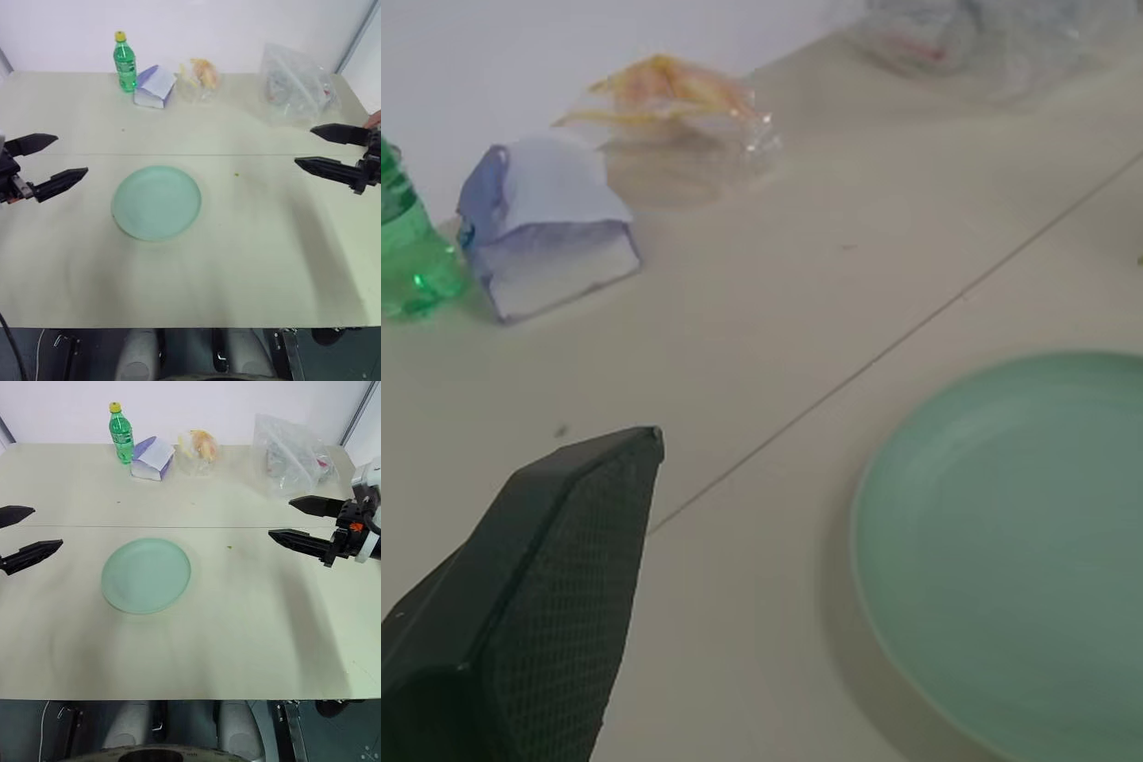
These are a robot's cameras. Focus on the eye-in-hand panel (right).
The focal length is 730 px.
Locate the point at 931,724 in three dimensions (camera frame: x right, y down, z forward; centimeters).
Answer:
(5.6, 11.4, 23.3)

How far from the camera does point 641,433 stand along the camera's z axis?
0.330ft

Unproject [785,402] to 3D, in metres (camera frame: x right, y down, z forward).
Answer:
(0.012, 0.011, 0.370)

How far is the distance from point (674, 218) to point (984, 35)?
303 mm

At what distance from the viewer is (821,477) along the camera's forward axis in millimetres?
327

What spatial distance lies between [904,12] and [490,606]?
0.681 m

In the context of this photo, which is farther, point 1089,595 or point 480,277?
point 480,277

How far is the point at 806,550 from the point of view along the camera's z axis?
0.983 feet

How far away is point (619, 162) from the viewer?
0.619m

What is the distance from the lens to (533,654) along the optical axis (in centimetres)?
6.7

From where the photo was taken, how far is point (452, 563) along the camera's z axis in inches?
2.74

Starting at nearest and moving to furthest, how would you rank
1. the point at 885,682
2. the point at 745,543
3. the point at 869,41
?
1. the point at 885,682
2. the point at 745,543
3. the point at 869,41

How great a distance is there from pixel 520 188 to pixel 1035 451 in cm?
36.4

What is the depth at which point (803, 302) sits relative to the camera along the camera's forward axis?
43.1 centimetres

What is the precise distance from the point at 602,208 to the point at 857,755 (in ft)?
1.191

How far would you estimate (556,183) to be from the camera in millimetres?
498

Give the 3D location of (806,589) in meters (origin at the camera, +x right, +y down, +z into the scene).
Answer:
(0.018, 0.083, 0.286)

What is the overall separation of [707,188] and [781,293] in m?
0.160

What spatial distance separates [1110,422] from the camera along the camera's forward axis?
1.001 ft

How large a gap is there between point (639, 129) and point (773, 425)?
343mm

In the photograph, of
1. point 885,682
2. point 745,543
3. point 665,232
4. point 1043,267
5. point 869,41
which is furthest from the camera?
point 869,41

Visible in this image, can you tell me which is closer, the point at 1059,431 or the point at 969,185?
the point at 1059,431

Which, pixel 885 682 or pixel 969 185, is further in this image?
pixel 969 185
